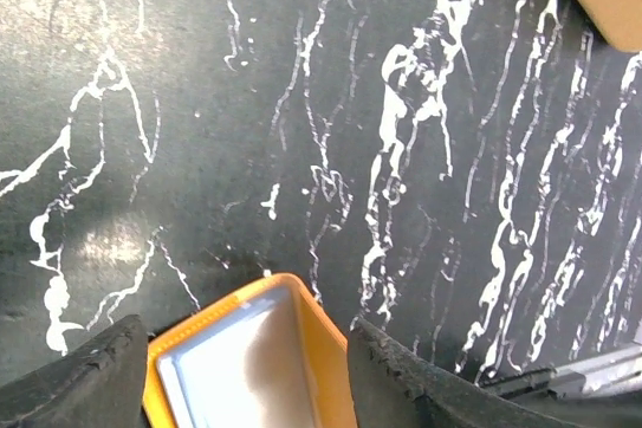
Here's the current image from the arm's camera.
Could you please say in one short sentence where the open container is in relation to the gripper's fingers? The open container is between the two gripper fingers.
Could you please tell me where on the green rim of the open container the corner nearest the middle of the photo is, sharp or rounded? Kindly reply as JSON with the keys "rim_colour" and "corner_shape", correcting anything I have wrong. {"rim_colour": "orange-yellow, not green", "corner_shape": "rounded"}
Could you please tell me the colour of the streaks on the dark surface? White
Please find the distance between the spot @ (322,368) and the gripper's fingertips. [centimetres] 9.2 cm.
